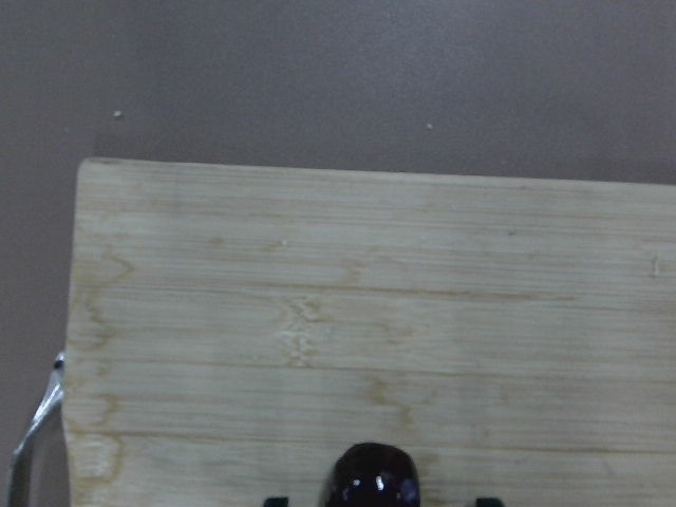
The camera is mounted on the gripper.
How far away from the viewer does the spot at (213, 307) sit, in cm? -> 16.1cm
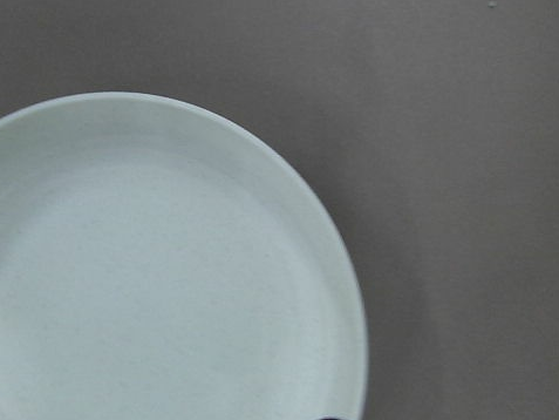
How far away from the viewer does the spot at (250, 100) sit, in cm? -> 24.7cm
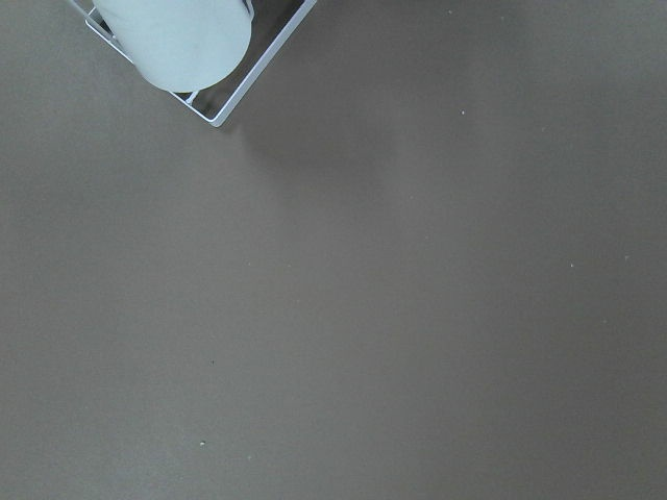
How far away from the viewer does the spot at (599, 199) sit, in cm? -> 34.9cm
